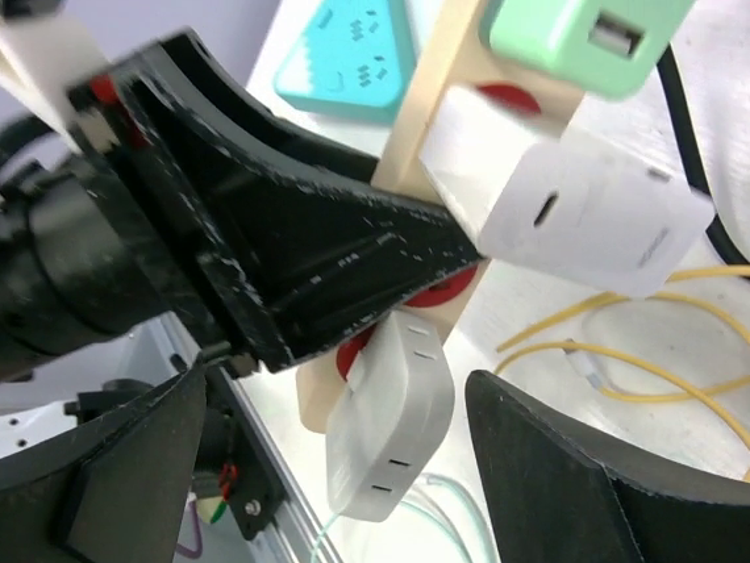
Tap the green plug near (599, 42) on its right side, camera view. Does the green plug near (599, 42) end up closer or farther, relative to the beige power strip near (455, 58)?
closer
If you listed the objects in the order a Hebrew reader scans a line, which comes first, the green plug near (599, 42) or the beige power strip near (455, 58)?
the green plug
